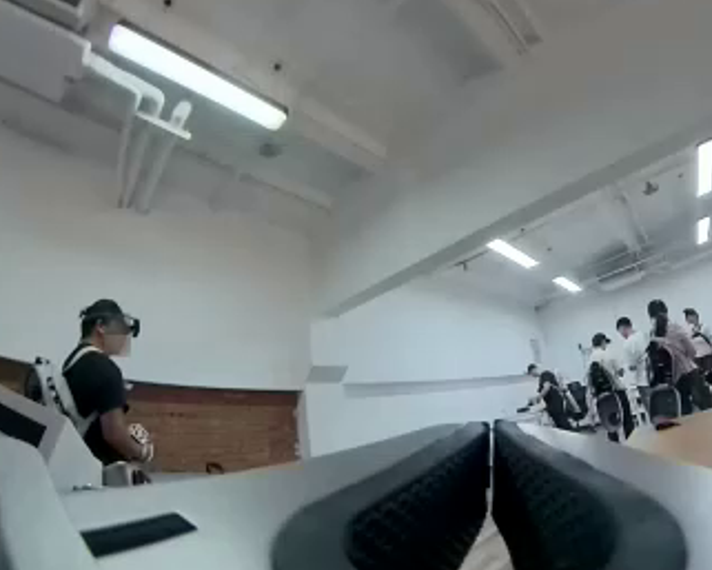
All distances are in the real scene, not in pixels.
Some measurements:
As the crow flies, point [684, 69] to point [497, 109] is 1.36 m.
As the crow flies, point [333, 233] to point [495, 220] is 1.97 m.
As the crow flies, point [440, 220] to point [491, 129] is 0.81 m.
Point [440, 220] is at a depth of 2.49 m.
